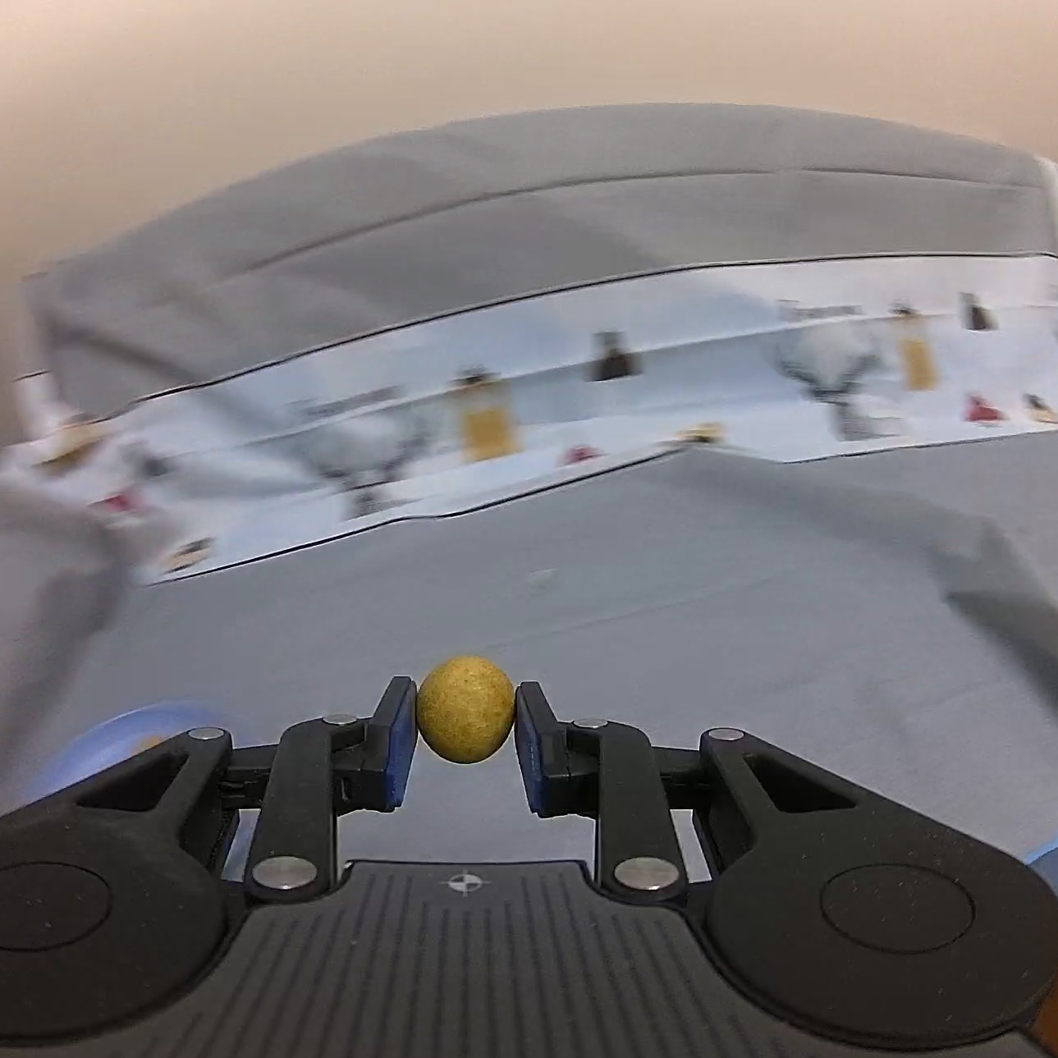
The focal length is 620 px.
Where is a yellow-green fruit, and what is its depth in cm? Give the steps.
Position in the image: (465, 698)
Opposite edges: (465, 656), (465, 762)
Apparent size = 762 - 656 = 106 px
Physical size: about 2.4 cm
Distance from the camera = focal length * physical size / apparent size = 620 * 2.4 / 106 = 14.0 cm
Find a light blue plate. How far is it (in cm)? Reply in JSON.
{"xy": [110, 743], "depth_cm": 42.0}
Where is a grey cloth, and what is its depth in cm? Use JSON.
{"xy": [406, 227], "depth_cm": 65.0}
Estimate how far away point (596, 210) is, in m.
0.632
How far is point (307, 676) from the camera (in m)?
0.488
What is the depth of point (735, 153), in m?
0.607
